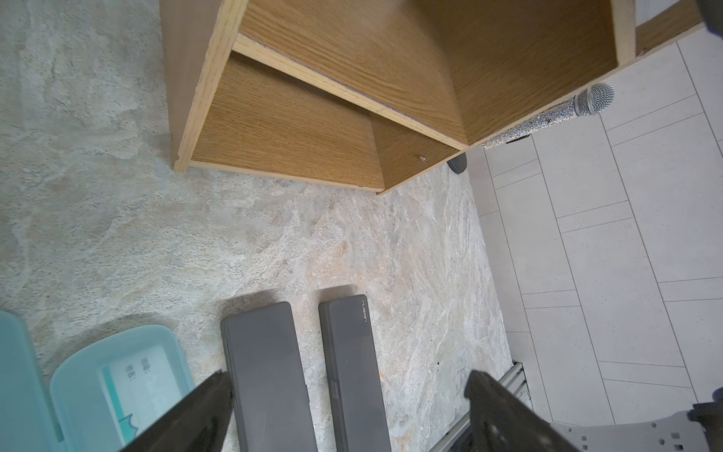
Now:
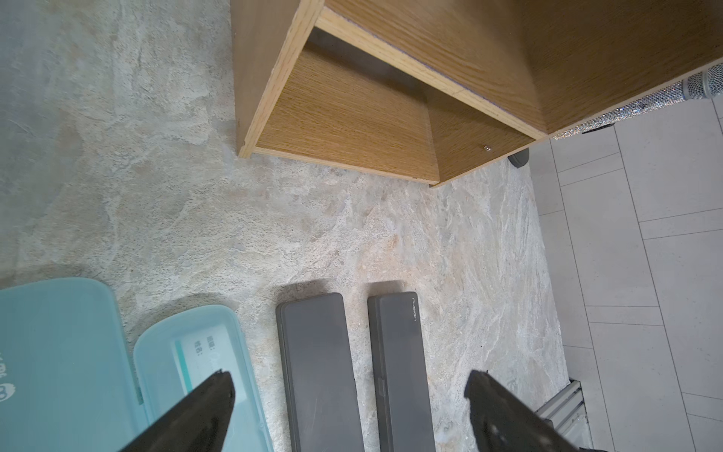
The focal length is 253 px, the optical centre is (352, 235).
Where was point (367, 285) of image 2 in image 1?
[318, 291]
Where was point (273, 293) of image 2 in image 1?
[217, 308]
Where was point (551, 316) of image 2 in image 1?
[494, 307]
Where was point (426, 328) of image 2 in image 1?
[378, 328]
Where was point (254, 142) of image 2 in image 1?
[189, 156]
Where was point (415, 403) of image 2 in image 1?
[368, 401]
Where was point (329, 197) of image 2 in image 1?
[275, 208]
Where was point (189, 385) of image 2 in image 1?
[121, 415]
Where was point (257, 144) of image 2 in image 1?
[192, 157]
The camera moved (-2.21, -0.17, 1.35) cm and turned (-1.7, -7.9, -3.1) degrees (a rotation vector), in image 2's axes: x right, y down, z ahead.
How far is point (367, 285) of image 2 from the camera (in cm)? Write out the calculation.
Same point in image 1: (318, 291)
Lens distortion: small
With the camera's turn undone = (318, 291) rotated by (1.7, 7.9, 3.1) degrees = (350, 282)
Shift in x = 350 − 367 = -17 px
Pixels from centre = 350 − 352 = -2 px
Depth = (focal length × move right − pixels from centre × move ahead) ÷ shift = (253 × (-2.21) − (-2) × 1.35) ÷ (-17) = (-559.13 − (-2.7)) ÷ (-17) = -556.43 ÷ (-17) = 32.7 cm
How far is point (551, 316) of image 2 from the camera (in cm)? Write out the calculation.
Same point in image 1: (494, 307)
Lens distortion: small
With the camera's turn undone = (494, 307) rotated by (1.7, 7.9, 3.1) degrees = (538, 314)
Shift in x = 538 − 551 = -13 px
Pixels from centre = 538 − 352 = 186 px
Depth = (focal length × move right − pixels from centre × move ahead) ÷ shift = (253 × (-2.21) − 186 × 1.35) ÷ (-13) = (-559.13 − 251.1) ÷ (-13) = -810.23 ÷ (-13) = 62.3 cm
